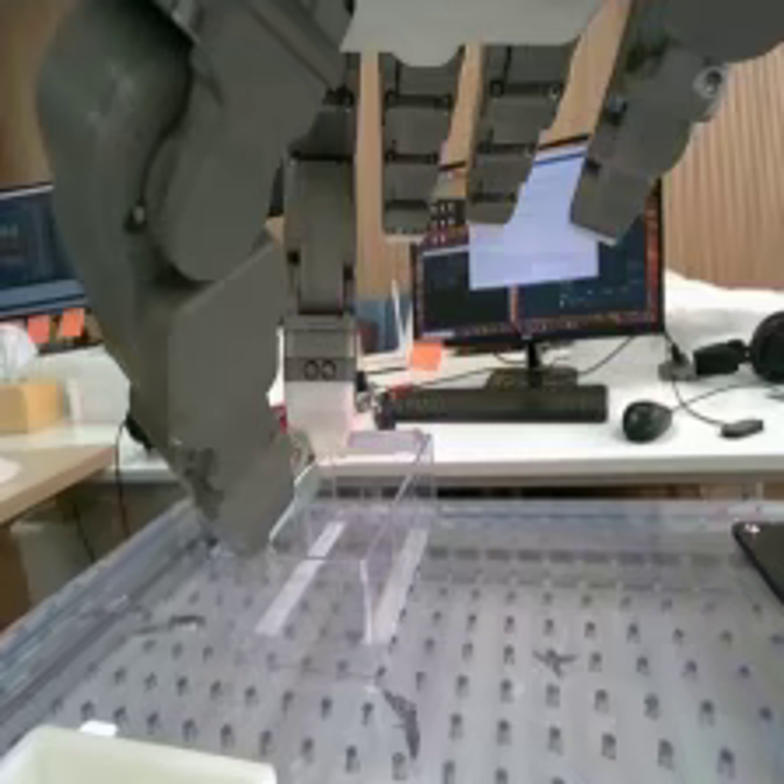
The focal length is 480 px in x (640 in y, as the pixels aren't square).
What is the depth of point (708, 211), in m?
2.201
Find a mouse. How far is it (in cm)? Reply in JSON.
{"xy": [642, 421], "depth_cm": 73.4}
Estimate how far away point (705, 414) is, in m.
0.792
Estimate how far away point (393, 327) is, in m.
2.686
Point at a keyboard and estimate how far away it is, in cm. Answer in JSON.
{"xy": [554, 404], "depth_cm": 89.3}
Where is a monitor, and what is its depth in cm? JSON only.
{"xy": [537, 274], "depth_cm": 104.8}
